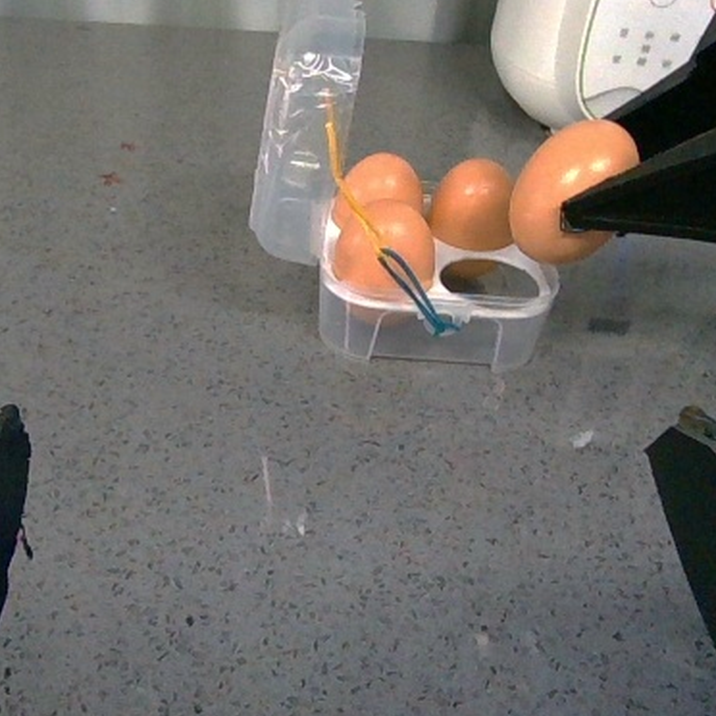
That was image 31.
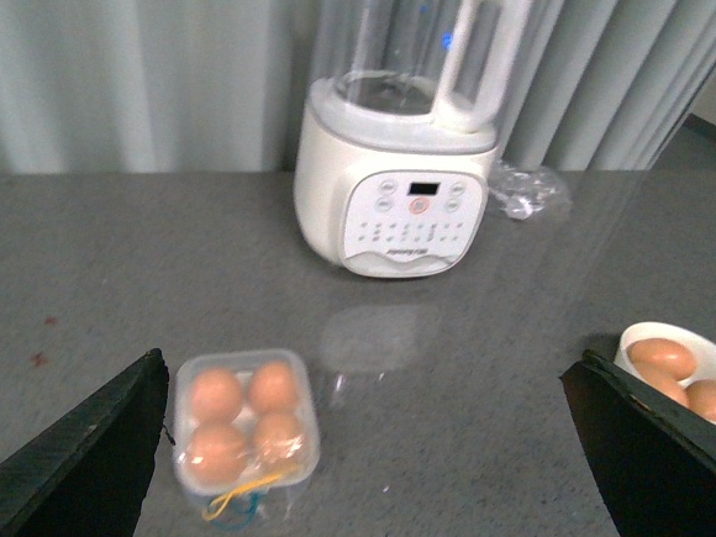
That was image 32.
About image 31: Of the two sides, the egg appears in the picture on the right.
